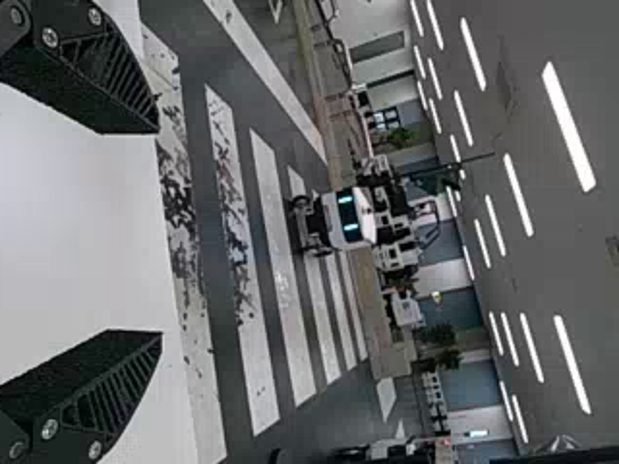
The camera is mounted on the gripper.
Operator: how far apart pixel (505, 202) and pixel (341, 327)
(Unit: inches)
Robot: My estimate is 153.5 inches.
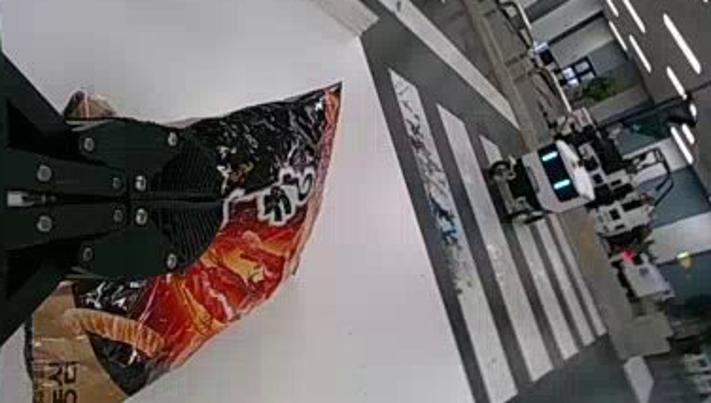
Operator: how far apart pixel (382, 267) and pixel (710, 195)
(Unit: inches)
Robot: My estimate is 603.9 inches.
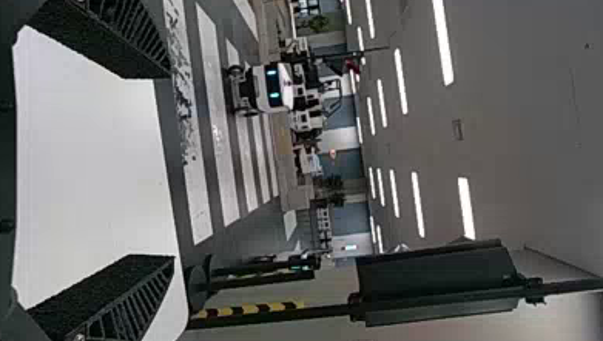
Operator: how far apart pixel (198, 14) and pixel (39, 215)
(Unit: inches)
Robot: My estimate is 132.5 inches.
